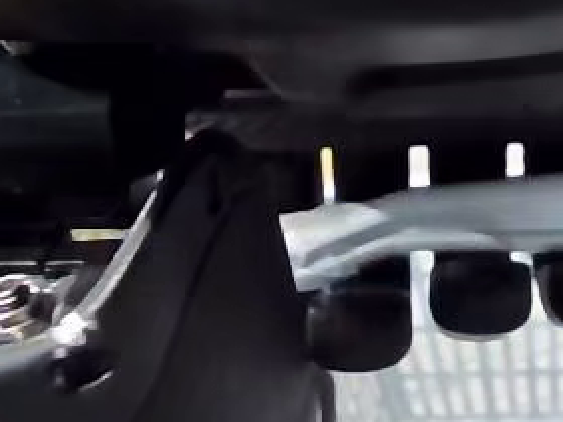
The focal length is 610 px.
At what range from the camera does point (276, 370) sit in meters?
0.09

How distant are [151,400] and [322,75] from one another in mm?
37

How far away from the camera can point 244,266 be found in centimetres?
8.2

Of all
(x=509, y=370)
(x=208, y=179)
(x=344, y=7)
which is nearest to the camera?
(x=344, y=7)

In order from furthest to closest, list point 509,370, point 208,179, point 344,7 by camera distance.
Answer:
point 509,370
point 208,179
point 344,7

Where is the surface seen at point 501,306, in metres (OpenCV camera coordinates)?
(0.042, 0.018, 0.112)

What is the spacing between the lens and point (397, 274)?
10.4 cm

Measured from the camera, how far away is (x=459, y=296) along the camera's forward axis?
4.47 inches

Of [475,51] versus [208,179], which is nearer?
[475,51]

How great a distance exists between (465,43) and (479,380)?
13.56 inches

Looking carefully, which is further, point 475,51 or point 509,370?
point 509,370

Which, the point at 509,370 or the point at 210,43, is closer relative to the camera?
the point at 210,43

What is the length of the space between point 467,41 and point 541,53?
1.0cm

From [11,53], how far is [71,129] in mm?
10

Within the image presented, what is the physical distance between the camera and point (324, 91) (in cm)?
6.7

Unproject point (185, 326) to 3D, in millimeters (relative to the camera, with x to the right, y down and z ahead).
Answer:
(-10, 13, 68)

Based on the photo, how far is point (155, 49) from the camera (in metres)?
0.07

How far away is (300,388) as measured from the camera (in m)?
0.10

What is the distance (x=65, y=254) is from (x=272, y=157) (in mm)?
38

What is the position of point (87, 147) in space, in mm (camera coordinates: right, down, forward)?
(-21, -7, 68)

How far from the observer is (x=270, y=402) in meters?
0.09

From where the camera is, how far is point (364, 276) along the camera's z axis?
0.339 ft

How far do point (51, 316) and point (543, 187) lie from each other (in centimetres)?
6.8
